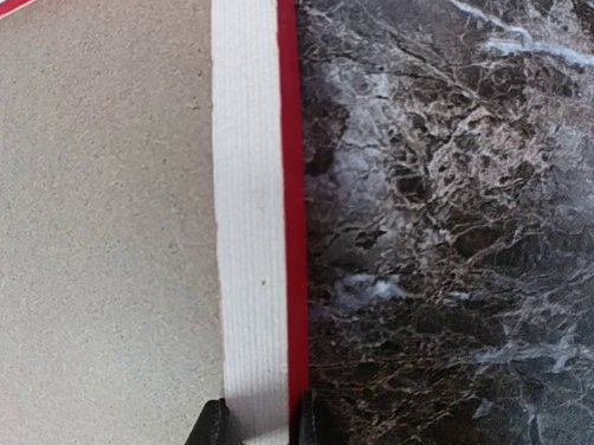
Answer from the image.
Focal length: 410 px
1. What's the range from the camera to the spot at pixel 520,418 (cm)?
9.0
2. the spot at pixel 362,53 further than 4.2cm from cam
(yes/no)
Yes.
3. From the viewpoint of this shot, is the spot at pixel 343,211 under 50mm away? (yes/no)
No.
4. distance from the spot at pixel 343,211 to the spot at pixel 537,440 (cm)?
8.6
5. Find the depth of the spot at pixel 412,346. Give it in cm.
9.7
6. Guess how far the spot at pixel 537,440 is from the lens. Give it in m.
0.089
